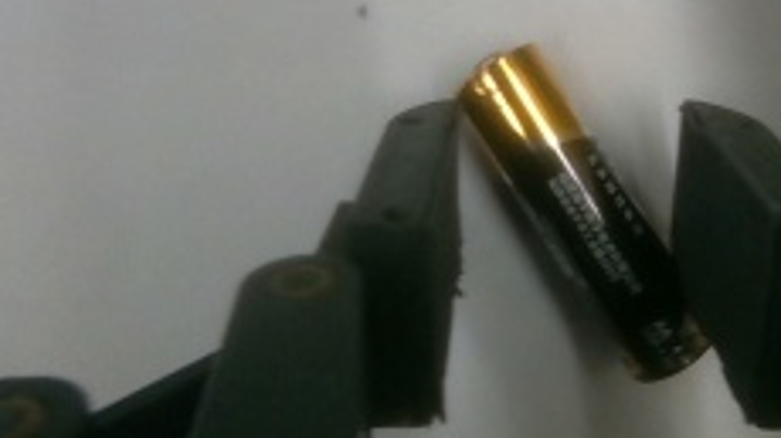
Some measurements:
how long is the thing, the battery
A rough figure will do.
about 5 cm

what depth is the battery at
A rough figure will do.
about 10 cm

